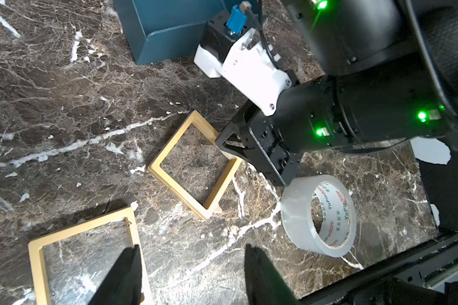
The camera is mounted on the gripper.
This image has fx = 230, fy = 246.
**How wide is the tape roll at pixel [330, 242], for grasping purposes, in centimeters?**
Close to 10.5 cm.

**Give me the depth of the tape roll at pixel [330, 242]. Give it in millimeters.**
The depth is 318 mm.

